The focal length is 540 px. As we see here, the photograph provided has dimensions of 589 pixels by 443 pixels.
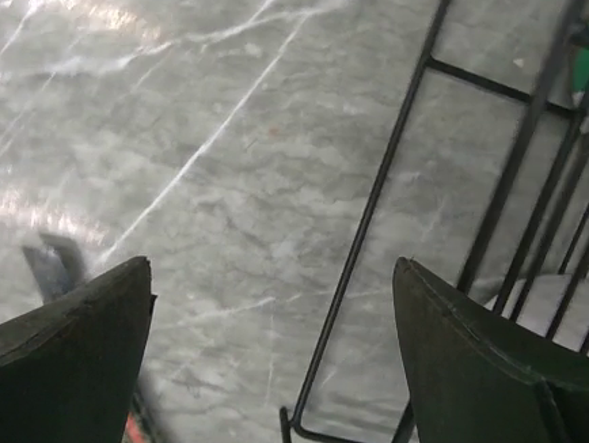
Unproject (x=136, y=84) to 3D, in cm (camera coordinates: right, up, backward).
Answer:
(-8.1, 7.0, -26.9)

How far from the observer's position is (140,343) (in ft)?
0.459

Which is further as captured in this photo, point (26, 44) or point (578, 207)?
point (578, 207)

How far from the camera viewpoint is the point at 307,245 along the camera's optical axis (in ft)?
0.972

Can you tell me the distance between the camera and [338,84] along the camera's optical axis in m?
0.277

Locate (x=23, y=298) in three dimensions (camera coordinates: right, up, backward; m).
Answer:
(-0.148, -0.042, -0.290)

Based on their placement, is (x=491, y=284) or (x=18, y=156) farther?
(x=491, y=284)

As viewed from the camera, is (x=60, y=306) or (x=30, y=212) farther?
(x=30, y=212)

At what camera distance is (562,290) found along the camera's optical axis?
30.4 cm

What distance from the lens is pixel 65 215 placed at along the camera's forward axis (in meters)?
0.281

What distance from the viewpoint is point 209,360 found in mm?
308

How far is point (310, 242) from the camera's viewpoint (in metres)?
0.296

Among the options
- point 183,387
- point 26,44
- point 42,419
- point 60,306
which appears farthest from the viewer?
point 183,387

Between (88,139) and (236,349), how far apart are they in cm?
14.1

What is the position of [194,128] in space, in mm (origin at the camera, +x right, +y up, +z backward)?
(-52, 48, -276)

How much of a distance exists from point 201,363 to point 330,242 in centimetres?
10.1

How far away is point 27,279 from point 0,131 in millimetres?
80

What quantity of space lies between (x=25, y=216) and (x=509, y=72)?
0.269m

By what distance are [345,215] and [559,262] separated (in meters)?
0.130

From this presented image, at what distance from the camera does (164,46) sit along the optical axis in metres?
0.265

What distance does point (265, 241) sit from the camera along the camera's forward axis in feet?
0.963

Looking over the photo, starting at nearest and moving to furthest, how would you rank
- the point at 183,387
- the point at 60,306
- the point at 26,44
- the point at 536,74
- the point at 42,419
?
the point at 42,419 < the point at 60,306 < the point at 26,44 < the point at 536,74 < the point at 183,387

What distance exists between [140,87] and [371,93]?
0.119 meters
